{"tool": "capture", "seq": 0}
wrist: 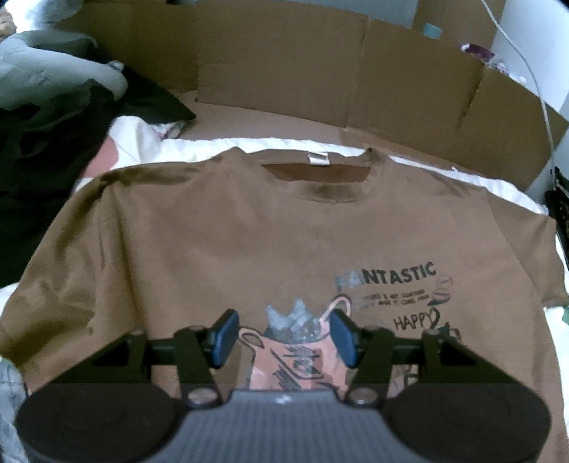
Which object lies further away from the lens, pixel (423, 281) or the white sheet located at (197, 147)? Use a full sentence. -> Of pixel (423, 281) and the white sheet located at (197, 147), the camera is farther from the white sheet located at (197, 147).
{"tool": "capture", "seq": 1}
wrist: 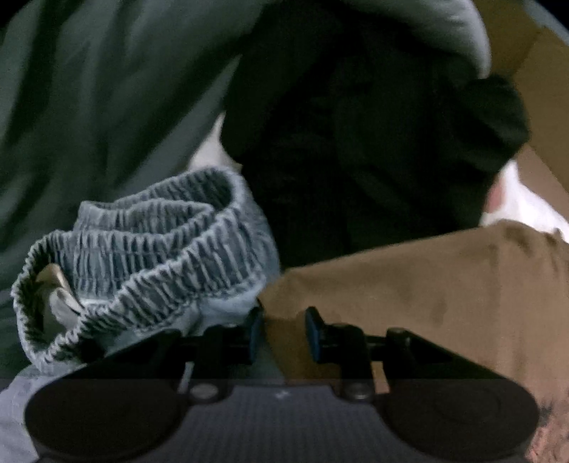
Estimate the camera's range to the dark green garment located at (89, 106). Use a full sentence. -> The depth of the dark green garment located at (89, 106) is 107 millimetres.
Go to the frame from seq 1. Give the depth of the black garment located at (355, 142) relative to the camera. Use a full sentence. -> From the lens, the black garment located at (355, 142) is about 139 millimetres away.
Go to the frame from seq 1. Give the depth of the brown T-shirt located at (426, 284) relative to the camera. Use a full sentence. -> The brown T-shirt located at (426, 284) lies at roughly 158 millimetres from the camera.
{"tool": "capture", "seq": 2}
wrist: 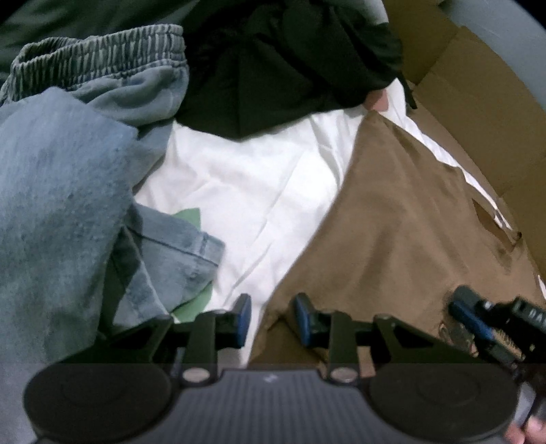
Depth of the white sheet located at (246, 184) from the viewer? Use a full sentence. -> Relative to the camera, the white sheet located at (246, 184) sits at a depth of 182 millimetres.
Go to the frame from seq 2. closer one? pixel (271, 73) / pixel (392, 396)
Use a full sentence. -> The nearer to the camera, of pixel (271, 73) and pixel (392, 396), is pixel (392, 396).
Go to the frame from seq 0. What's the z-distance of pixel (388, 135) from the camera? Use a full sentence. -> The camera sees pixel (388, 135) at a depth of 451 millimetres.
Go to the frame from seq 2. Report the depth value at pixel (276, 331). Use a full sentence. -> Along the camera's viewing axis, pixel (276, 331) is 146 millimetres out.
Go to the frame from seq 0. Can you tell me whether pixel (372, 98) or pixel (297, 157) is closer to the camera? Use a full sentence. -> Comparing pixel (372, 98) and pixel (297, 157), the smaller distance from the camera belongs to pixel (297, 157).
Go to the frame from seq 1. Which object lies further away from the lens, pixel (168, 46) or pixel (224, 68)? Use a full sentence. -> Of pixel (168, 46) and pixel (224, 68), the one farther from the camera is pixel (224, 68).
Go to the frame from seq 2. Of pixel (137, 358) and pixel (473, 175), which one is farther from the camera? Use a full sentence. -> Looking at pixel (473, 175) and pixel (137, 358), the one further back is pixel (473, 175).
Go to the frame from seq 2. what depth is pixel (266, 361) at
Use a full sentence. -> Pixel (266, 361) appears at a camera distance of 138 millimetres.
